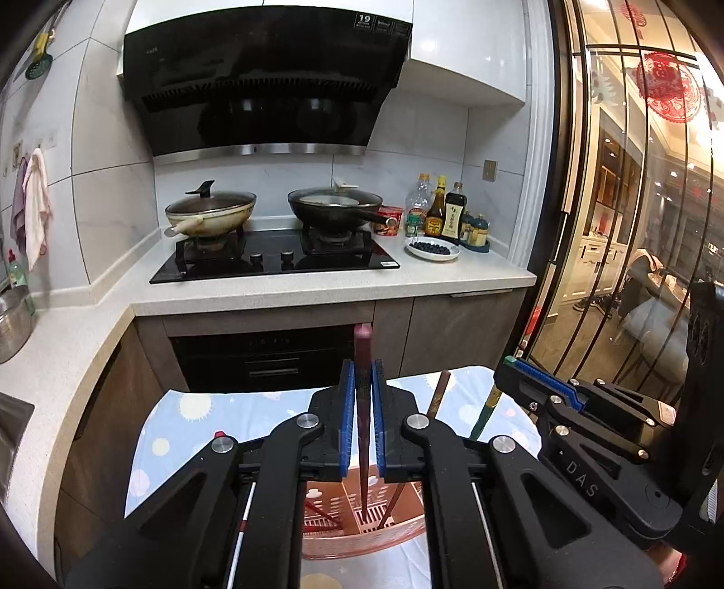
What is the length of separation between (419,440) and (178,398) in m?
0.477

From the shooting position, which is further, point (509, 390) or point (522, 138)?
point (522, 138)

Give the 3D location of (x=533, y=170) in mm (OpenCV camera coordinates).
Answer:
(635, -459, 818)

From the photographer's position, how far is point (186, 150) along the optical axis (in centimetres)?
81.2

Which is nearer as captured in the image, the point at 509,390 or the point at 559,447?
the point at 559,447

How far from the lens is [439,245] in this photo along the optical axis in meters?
0.995

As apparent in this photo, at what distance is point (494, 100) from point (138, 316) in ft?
4.806

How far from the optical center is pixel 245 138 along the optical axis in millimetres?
866

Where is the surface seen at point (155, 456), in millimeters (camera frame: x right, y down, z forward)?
(-314, 246, 279)

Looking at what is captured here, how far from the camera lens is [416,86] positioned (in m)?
0.898

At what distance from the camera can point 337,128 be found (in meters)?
0.928

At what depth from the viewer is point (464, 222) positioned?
1.121 metres

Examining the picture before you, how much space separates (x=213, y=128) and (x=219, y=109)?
8.1 centimetres

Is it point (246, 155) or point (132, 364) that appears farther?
point (246, 155)

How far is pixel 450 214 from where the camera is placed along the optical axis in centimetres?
104.0

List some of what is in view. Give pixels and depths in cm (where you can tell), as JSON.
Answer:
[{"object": "brown chopstick", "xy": [438, 393], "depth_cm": 22.0}, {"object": "green chopstick", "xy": [483, 415]}, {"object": "dark red chopstick", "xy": [362, 348]}, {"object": "pink basket", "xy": [362, 541]}]

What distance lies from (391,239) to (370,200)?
259 mm

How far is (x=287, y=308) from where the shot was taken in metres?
0.688
